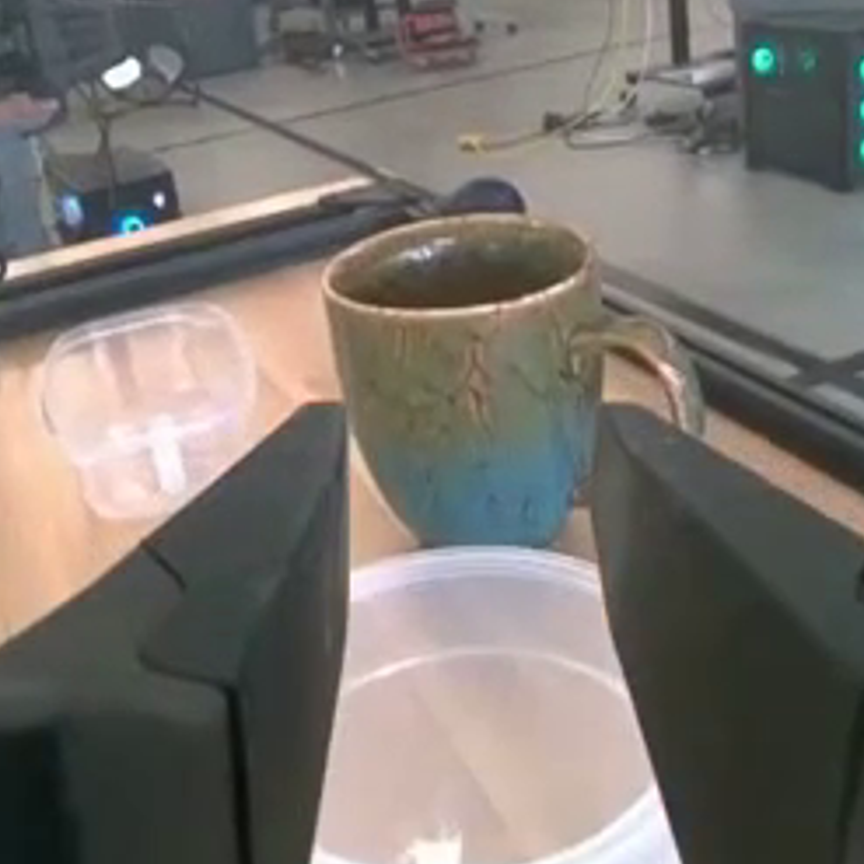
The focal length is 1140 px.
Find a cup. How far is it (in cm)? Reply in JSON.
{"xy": [473, 330], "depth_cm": 37.5}
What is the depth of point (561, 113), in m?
4.768
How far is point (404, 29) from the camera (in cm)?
517.1
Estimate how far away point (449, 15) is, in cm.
515.0
